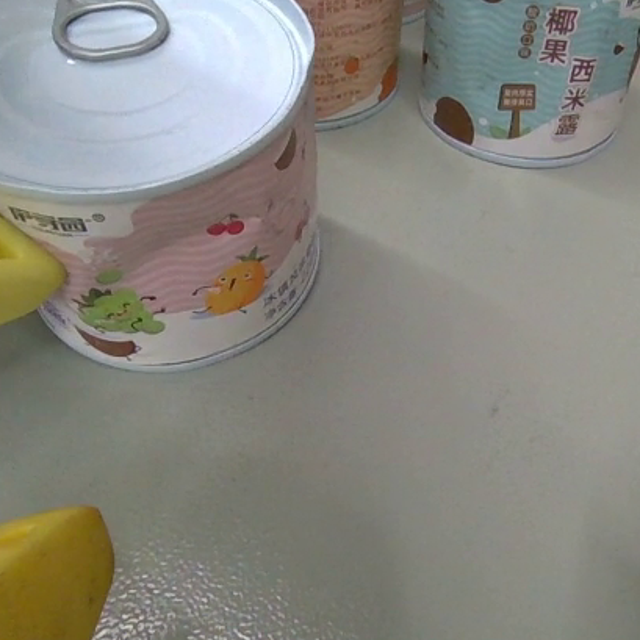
Quick one: tapping the pale blue can at pixel column 539, row 11 to move it farther from the pink-labelled can at pixel column 115, row 93. left or right side, as seen in the image?
left
Does the pink-labelled can at pixel column 115, row 93 sit sideways between the pale blue can at pixel column 539, row 11 and the image's right edge?
no
